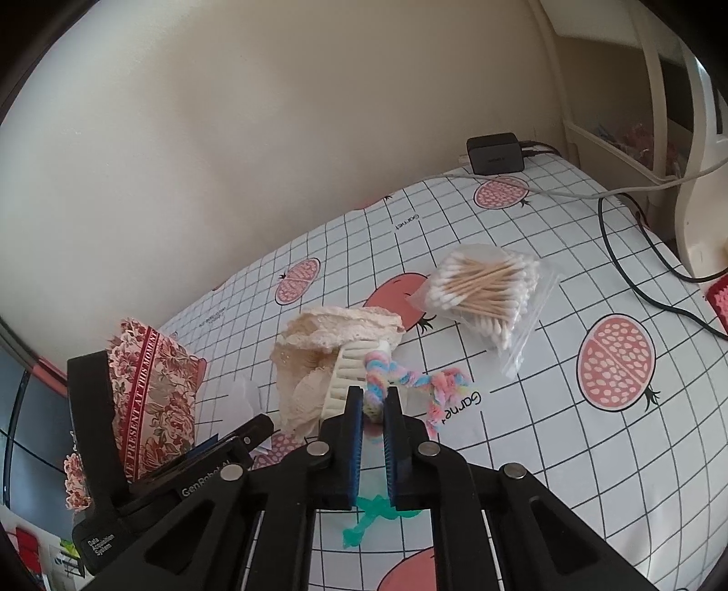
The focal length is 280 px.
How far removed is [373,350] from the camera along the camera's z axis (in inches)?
6.29

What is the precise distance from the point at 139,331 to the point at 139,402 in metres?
0.10

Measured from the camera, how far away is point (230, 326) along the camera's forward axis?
34.9 centimetres

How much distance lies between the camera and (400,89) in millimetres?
284

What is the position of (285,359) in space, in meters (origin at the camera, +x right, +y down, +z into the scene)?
(-0.064, 0.030, 0.207)

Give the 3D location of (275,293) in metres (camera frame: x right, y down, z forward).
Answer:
(-0.117, -0.035, 0.339)

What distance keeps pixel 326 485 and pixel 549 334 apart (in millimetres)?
168

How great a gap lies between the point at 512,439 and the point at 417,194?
0.30m

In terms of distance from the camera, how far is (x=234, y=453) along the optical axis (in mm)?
129

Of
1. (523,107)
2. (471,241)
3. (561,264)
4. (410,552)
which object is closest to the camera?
(410,552)

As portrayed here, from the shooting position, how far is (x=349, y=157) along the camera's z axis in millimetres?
362

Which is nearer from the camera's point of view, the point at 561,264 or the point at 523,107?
the point at 561,264

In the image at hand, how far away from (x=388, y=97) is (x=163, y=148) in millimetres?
359

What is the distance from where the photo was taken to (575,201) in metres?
0.21

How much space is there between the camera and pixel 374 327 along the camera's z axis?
176 millimetres

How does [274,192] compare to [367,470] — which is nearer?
[367,470]

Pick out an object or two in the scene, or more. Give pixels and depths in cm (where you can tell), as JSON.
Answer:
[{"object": "cream lace scrunchie", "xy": [328, 355]}, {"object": "black charger", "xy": [494, 152], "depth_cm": 26.2}, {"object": "pastel twisted pipe-cleaner cord", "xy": [410, 378]}, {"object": "cream comb-like clip", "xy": [351, 378], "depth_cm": 15.8}]

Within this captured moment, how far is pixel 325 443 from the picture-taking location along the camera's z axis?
0.08 meters
